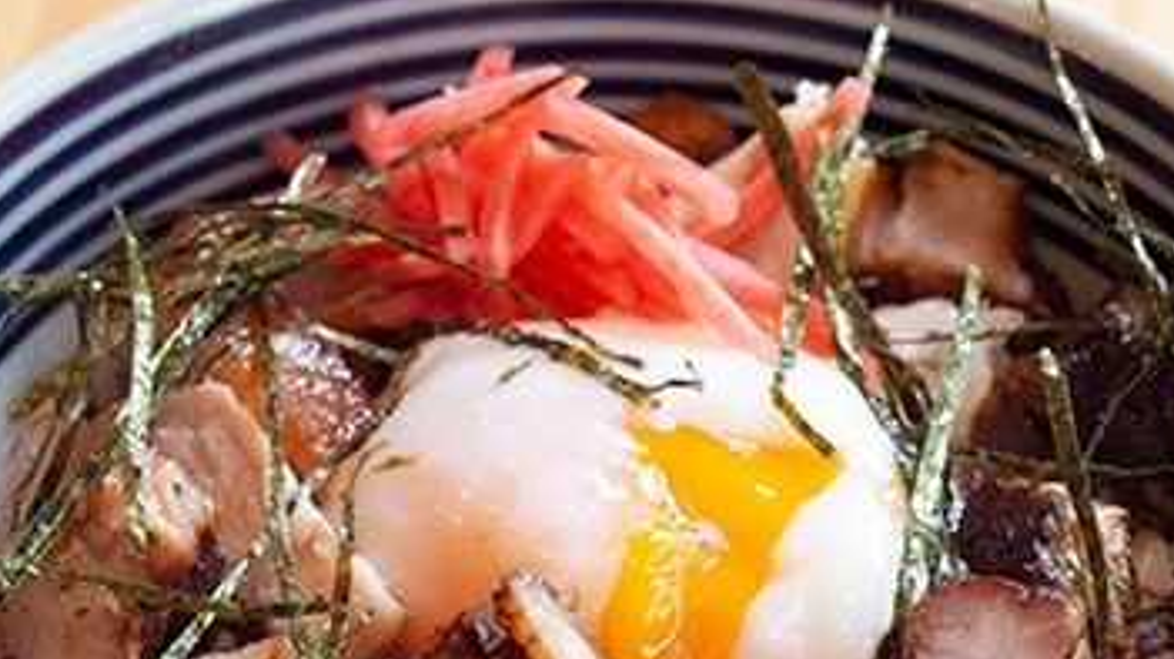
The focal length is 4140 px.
Query: Tell me the distance from the camera to the poached egg. (in cm)
Result: 37.6 cm.
Query: Please report the distance between the lens and the egg yolk. (in cm)
Result: 37.3 cm.
Query: What distance is the point at (x=1162, y=500) from the camera at? (in cm)
Result: 40.1 cm.
Query: Does the point at (x=155, y=513) fall at a range of less than 20 cm from the camera? Reply YES or NO.
Result: NO.
Query: If you measured straight from the egg yolk near (x=704, y=610) to the poached egg near (x=650, y=530) with a ruler, what would you get? (in cm)
Result: 0.9 cm.
Query: I want to know how far the point at (x=690, y=205) is from the camera. (in cm)
Result: 41.0 cm.
Query: What distance is there between the point at (x=690, y=205) and the point at (x=155, y=513)? (in cm)
Result: 6.8 cm.
Query: Range to the point at (x=145, y=155)? (in cm)
Result: 41.6 cm.
